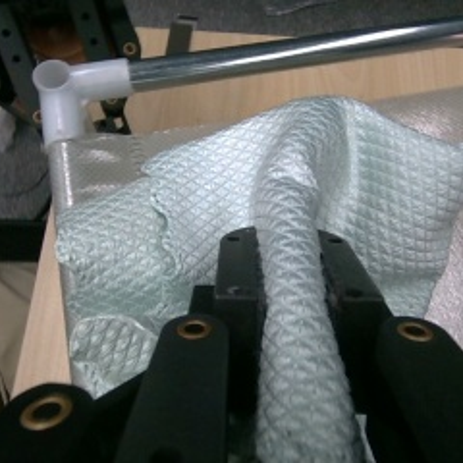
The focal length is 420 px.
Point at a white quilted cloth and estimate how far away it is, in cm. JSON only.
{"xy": [317, 166], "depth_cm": 12.6}
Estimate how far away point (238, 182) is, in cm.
13.3
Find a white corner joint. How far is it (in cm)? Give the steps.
Location: (70, 85)
Edges: (41, 104), (132, 88)
Size in pixels = sqrt((132 - 41)^2 + (104 - 88)^2) = 92 px
Real size ≈ 3.4 cm
Depth = focal length * real size / size in pixels = 420 * 3.4 / 92 = 15.5 cm
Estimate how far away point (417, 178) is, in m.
0.146
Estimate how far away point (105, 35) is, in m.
0.180
